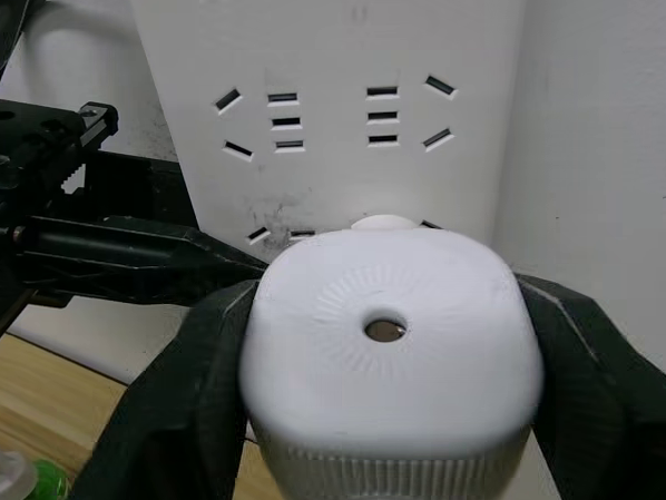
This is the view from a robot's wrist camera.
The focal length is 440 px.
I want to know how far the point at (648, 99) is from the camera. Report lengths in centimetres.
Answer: approx. 14.4cm
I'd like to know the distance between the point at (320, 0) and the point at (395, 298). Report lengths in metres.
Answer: approx. 0.064m
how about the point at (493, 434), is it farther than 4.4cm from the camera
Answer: yes
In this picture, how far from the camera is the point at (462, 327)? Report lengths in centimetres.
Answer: approx. 7.7cm
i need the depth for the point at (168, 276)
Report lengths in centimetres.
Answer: approx. 12.3cm
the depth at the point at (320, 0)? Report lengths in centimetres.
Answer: approx. 9.0cm
